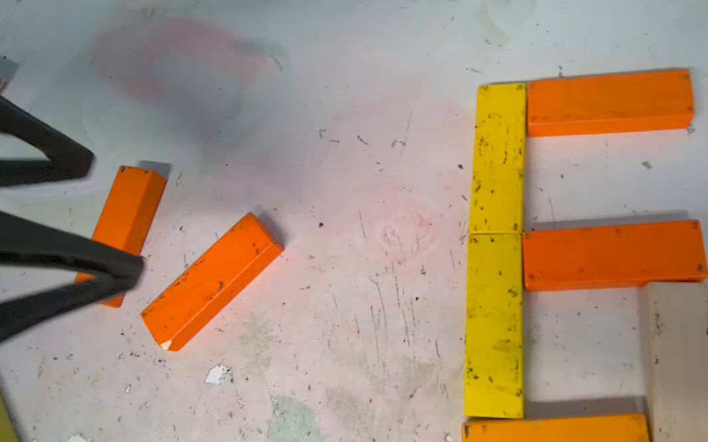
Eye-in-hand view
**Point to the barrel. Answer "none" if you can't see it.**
none

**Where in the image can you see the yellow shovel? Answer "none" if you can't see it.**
none

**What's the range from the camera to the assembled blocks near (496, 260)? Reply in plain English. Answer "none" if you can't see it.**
The camera is 234 millimetres from the assembled blocks near (496, 260).

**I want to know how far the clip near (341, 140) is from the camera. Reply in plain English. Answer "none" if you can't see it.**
none

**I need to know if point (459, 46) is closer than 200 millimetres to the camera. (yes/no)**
no

